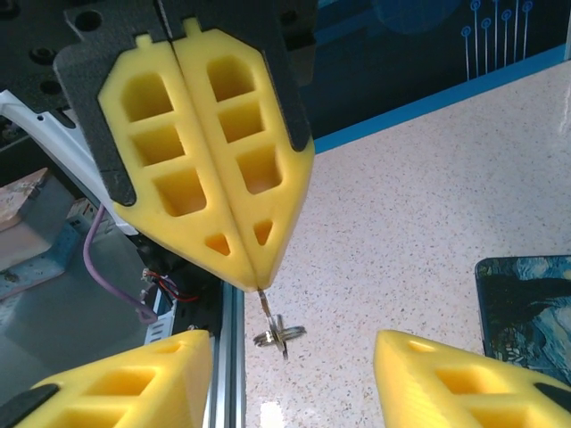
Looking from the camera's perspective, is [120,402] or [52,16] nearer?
[120,402]

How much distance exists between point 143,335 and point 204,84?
50.3 centimetres

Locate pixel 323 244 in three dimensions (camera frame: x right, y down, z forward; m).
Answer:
(0.053, 0.039, 0.503)

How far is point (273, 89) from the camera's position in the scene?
85mm

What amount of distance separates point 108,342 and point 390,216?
45.4 centimetres

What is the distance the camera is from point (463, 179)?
0.499m

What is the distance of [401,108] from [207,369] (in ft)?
2.400

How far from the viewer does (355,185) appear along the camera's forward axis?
0.575 metres

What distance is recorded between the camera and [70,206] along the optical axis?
0.777 m

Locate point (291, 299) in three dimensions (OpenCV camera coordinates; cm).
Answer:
(0.6, 10.6, 45.3)

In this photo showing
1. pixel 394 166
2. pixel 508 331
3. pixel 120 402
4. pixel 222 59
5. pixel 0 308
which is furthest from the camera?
pixel 0 308

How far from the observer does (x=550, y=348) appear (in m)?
0.245

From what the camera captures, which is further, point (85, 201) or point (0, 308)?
point (85, 201)

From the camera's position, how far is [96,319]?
1.851 ft

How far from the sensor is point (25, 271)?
2.245 ft

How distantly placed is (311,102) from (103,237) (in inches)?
20.88

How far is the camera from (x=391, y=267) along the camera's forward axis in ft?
1.423
